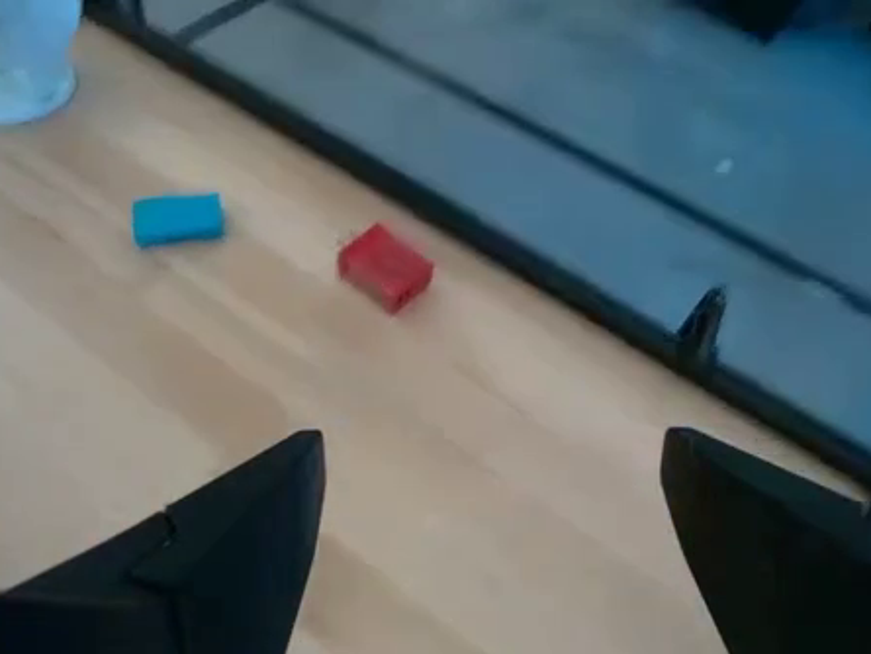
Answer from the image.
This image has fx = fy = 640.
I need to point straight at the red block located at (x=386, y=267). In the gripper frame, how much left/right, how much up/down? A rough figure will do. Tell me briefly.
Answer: Go 0.05 metres left and 0.05 metres down.
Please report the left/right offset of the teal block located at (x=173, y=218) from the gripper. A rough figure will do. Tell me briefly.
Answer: Best guess: 0.21 metres left.
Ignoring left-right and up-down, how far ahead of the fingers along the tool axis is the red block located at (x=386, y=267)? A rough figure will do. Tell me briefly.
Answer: About 0.35 metres.
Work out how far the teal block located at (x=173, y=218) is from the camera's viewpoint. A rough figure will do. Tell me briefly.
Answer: The teal block located at (x=173, y=218) sits about 0.47 metres away.
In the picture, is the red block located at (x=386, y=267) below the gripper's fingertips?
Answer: No.
